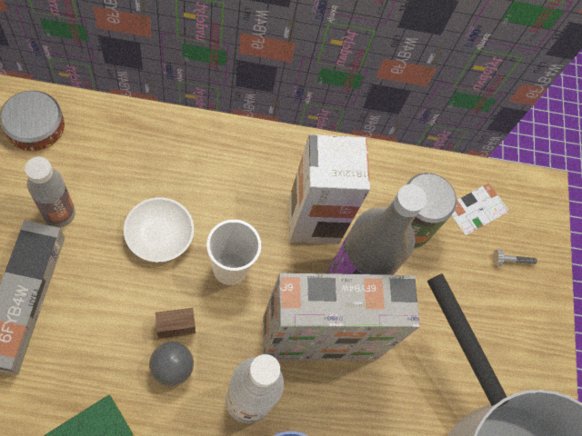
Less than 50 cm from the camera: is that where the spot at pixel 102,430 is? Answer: no
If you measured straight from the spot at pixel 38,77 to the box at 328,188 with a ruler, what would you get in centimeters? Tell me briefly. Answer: They're about 86.8 cm apart.
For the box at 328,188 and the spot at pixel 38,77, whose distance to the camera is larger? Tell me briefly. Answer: My answer is the spot at pixel 38,77.
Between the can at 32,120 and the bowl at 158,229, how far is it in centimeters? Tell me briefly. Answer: Looks like 23.7 cm.
